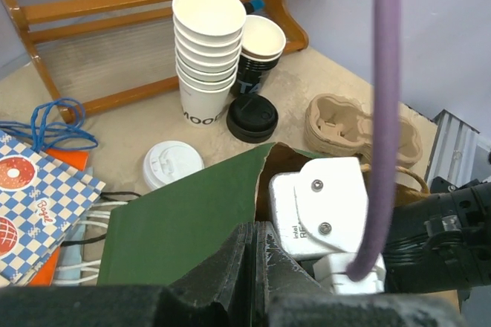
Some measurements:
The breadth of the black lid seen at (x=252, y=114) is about 0.086 m.
